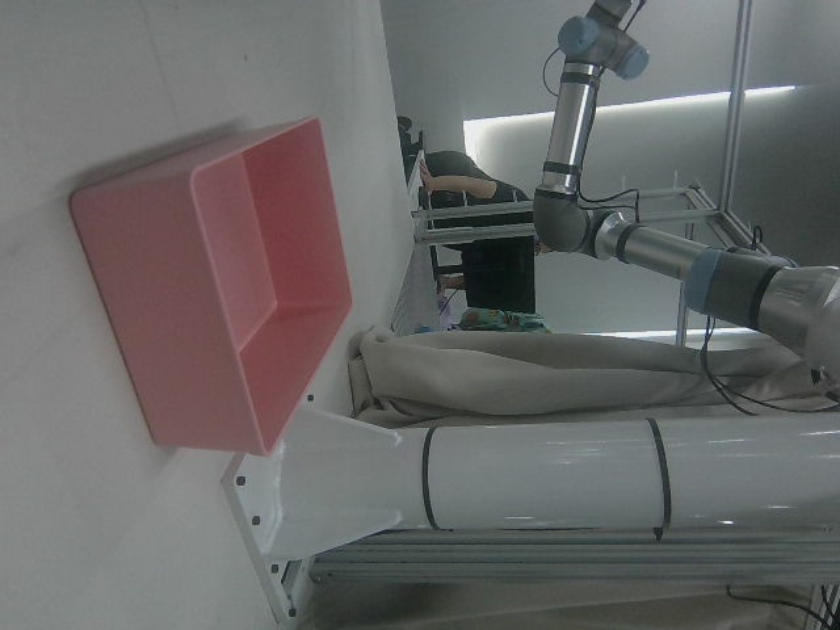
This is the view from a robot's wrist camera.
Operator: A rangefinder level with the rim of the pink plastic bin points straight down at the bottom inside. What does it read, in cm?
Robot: 9.9
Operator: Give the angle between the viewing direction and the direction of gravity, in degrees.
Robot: 81
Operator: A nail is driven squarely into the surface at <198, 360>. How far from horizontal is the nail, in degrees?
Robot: 4
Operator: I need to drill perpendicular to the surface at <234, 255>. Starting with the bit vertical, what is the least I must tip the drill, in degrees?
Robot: 0
